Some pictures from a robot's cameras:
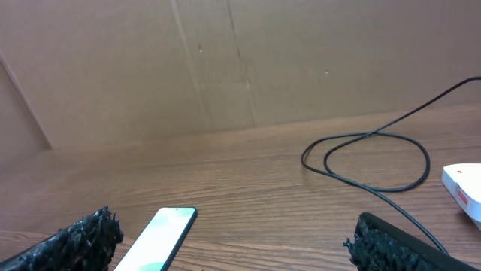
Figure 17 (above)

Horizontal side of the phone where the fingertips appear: right
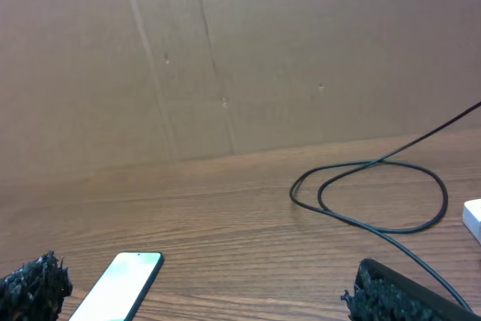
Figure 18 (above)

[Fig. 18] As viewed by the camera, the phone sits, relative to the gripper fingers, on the left.
